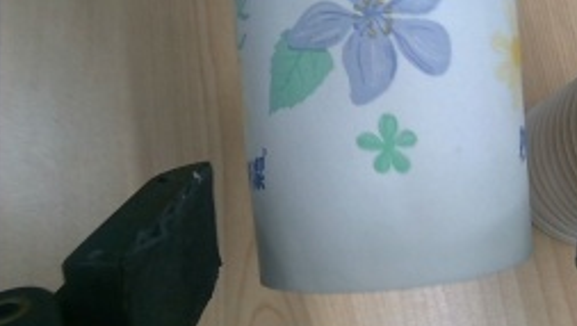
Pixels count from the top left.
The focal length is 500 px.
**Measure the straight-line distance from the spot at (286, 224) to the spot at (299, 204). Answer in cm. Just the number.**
0.5

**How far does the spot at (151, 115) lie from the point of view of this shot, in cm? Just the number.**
22.5

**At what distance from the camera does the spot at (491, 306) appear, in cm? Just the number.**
20.6

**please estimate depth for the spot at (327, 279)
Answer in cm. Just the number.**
8.4

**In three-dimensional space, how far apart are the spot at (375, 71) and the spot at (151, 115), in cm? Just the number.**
16.4

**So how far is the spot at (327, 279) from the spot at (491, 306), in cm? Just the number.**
15.3

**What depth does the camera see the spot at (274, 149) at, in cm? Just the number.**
8.7

